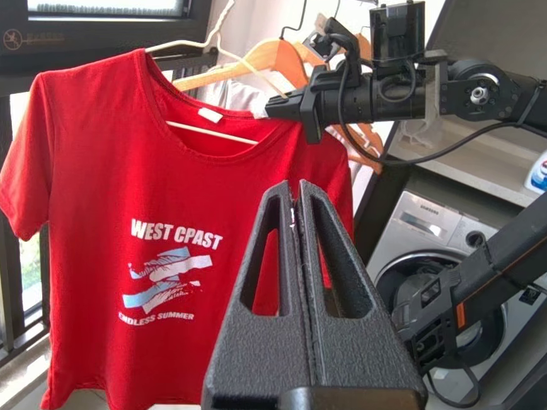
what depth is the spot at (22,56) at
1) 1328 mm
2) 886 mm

2

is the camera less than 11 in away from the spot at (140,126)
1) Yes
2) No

2

